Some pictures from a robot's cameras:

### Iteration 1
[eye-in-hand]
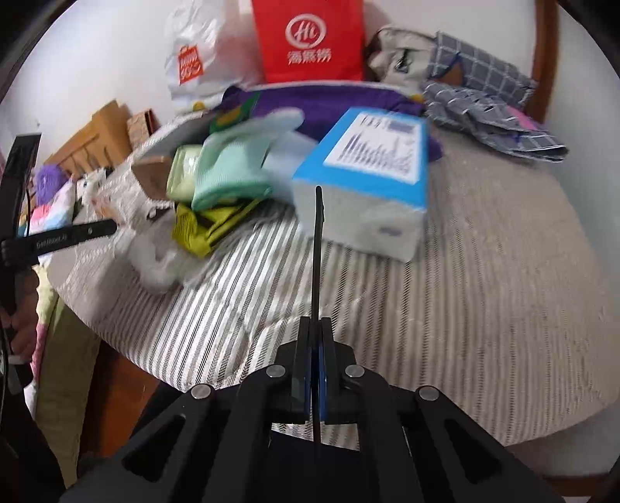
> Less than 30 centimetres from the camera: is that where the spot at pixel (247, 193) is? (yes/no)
Yes

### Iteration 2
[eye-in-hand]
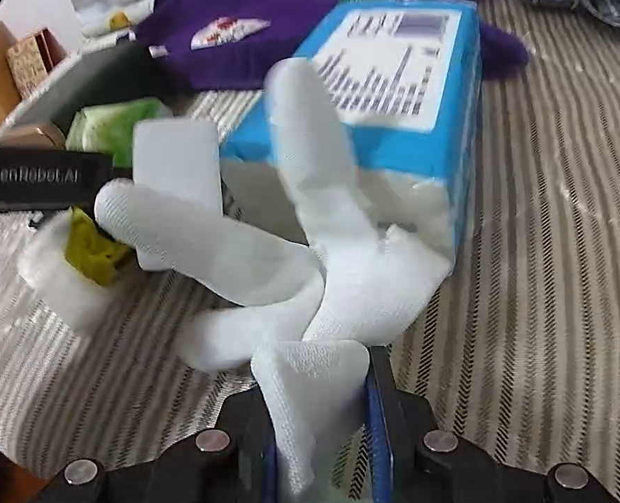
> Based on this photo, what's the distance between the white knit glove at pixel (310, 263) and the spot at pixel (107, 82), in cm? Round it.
Around 24 centimetres
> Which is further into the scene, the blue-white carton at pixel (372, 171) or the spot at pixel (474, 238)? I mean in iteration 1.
The spot at pixel (474, 238)
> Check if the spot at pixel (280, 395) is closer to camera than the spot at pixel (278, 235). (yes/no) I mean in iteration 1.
Yes
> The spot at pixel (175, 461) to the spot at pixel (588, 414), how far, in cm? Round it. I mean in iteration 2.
Around 14 centimetres
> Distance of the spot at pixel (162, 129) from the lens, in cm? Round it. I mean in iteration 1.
Around 44 centimetres
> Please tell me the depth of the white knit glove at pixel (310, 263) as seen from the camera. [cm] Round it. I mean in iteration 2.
Around 13 centimetres
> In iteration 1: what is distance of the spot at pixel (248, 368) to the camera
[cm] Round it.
Around 14 centimetres
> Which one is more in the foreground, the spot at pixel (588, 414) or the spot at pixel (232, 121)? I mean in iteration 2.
The spot at pixel (588, 414)
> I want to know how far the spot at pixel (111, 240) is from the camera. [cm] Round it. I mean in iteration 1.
Around 23 centimetres
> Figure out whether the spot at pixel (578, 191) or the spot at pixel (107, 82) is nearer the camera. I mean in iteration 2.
The spot at pixel (578, 191)
